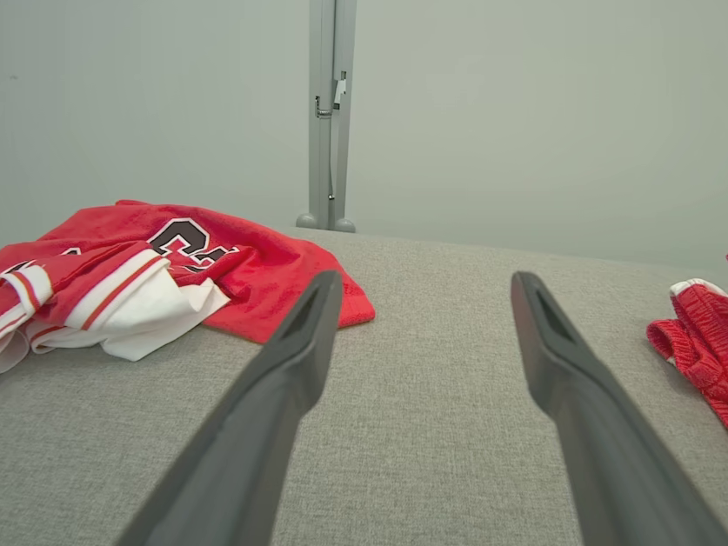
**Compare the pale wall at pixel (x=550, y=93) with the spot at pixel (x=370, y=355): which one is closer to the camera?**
spot at pixel (x=370, y=355)

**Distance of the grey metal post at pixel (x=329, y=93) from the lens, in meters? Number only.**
0.658

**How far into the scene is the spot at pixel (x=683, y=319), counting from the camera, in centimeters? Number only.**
29.6

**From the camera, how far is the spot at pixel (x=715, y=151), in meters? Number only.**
0.609

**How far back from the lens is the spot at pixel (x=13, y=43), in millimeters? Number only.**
667

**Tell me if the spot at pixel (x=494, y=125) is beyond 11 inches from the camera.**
yes

